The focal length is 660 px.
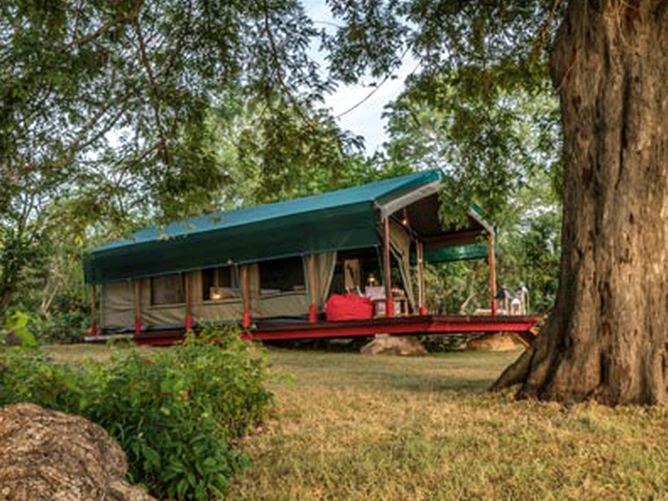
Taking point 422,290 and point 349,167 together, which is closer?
point 349,167

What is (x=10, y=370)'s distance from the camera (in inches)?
176

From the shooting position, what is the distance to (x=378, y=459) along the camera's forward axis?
4060 millimetres

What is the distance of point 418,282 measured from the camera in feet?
58.0

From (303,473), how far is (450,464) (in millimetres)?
860

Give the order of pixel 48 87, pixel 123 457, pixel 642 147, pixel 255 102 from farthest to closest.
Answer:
pixel 255 102 → pixel 48 87 → pixel 642 147 → pixel 123 457

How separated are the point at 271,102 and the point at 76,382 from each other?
17.2 feet

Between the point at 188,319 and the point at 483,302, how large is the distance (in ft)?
35.1

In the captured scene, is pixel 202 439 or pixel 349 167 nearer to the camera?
pixel 202 439

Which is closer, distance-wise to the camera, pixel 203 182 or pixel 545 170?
pixel 203 182

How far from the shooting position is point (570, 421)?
16.0 ft

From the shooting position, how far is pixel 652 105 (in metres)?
5.68

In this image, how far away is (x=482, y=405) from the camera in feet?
19.0

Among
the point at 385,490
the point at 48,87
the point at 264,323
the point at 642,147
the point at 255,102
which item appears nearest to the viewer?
the point at 385,490

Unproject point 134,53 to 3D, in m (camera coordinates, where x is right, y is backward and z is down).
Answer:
(-2.46, -8.27, -2.43)

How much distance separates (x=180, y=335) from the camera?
16.7m

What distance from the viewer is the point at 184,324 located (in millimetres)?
17783

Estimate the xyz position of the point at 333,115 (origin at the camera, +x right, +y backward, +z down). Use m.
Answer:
(-0.01, -8.27, -1.68)

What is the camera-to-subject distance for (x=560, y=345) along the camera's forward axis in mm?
6015

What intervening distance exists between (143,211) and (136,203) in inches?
14.7

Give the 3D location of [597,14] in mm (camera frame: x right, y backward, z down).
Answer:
(2368, -5931, -2116)

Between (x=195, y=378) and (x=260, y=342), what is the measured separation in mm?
1376

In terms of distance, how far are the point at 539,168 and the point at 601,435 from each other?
635cm
